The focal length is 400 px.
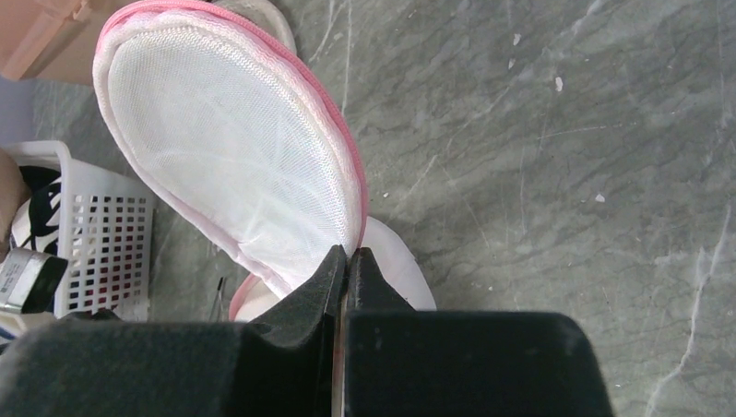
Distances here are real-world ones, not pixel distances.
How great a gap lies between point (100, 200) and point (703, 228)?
0.478 metres

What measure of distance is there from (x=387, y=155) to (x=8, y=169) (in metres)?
0.443

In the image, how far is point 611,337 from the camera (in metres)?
0.206

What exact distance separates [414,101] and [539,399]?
263 millimetres

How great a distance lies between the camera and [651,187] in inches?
7.78

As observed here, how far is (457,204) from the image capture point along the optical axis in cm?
25.6

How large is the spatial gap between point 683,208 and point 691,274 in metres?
0.031

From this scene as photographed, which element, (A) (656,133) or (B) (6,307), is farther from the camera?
(B) (6,307)

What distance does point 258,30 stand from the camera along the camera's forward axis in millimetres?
116

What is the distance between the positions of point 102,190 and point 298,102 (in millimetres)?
379

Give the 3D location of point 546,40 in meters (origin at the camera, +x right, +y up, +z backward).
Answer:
(0.103, 0.097, -0.228)

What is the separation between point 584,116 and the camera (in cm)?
21.6

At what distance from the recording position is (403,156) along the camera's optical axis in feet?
0.918

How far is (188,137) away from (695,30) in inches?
9.46

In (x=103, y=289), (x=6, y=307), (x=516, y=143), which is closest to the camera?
(x=516, y=143)

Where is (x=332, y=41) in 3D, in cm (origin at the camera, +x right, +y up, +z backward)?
(-2.9, 13.5, -32.1)

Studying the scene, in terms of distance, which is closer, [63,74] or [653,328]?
[653,328]

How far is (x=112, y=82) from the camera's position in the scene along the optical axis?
150mm

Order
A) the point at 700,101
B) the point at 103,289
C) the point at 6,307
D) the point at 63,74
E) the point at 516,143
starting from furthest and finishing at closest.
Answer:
the point at 63,74 > the point at 103,289 > the point at 6,307 > the point at 516,143 > the point at 700,101

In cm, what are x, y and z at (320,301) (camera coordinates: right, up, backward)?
(-1.1, -2.1, -9.0)

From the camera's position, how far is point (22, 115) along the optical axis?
0.752 meters

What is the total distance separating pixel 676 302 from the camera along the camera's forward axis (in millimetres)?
191

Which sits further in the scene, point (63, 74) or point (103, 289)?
point (63, 74)
